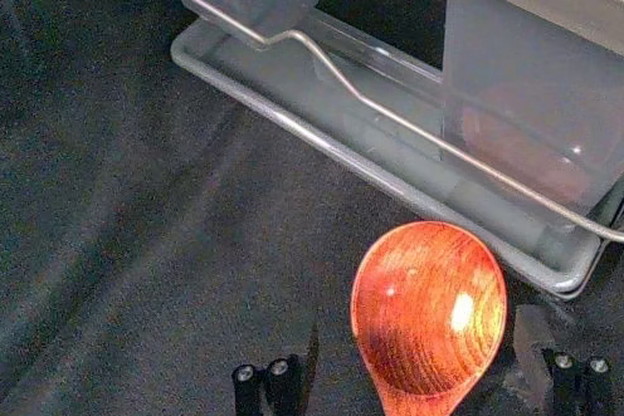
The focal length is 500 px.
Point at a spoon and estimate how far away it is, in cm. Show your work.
Location: (429, 292)
Edges: (351, 324), (505, 324)
Size in pixels = 505 - 351 = 154 px
Real size ≈ 5.9 cm
Distance = focal length × real size / size in pixels = 500 × 5.9 / 154 = 19.2 cm
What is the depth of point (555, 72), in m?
0.118
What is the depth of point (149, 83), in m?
0.279
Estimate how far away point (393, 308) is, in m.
0.200
